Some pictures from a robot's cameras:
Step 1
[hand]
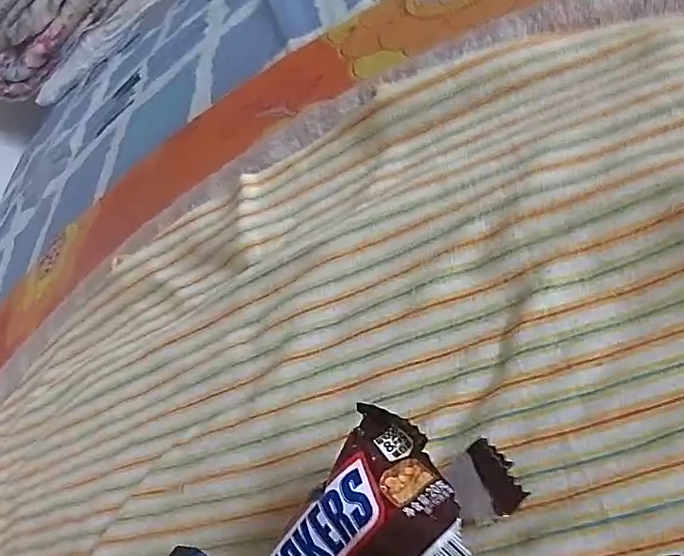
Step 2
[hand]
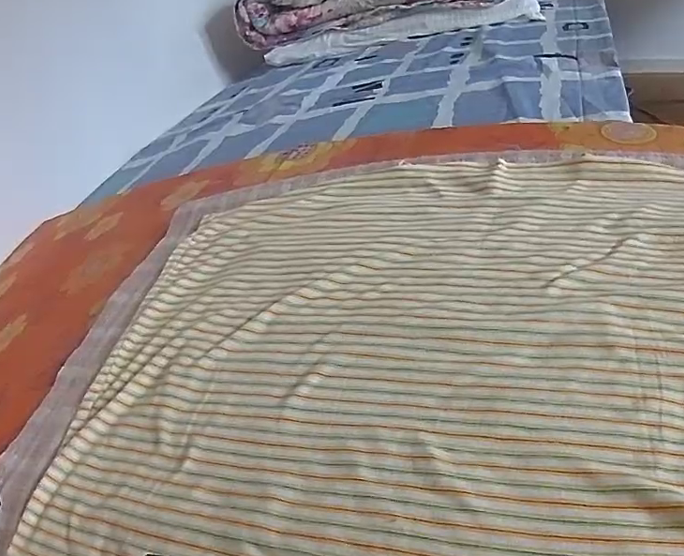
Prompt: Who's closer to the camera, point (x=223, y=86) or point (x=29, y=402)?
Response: point (x=29, y=402)

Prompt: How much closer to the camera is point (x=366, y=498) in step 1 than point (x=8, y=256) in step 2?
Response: 80.8 centimetres

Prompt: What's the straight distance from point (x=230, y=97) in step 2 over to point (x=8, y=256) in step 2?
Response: 65.8 centimetres

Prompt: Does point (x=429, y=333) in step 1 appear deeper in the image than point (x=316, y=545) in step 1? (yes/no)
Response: yes

